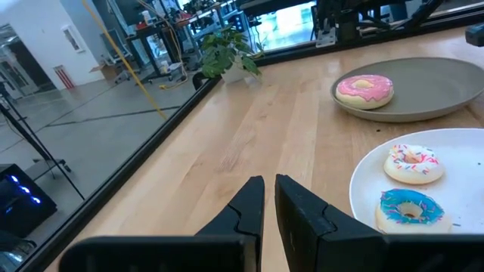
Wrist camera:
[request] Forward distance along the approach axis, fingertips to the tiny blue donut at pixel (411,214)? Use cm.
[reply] The tiny blue donut at pixel (411,214) is 7.7 cm ahead.
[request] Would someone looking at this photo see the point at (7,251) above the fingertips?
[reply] No.
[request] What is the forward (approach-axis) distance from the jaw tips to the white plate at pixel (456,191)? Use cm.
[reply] Close to 10.3 cm.
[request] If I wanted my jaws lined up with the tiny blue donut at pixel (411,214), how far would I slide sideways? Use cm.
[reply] Roughly 13.3 cm right.
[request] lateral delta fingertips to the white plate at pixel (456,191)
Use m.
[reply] Probably 0.191 m right.
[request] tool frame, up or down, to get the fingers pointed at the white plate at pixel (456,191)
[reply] For pointing at the white plate at pixel (456,191), the required vertical shift in gripper coordinates is down.
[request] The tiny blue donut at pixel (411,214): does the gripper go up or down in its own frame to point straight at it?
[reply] In the gripper frame, pointing straight at the tiny blue donut at pixel (411,214) requires the gripper to move down.
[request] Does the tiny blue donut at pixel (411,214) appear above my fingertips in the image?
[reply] No.
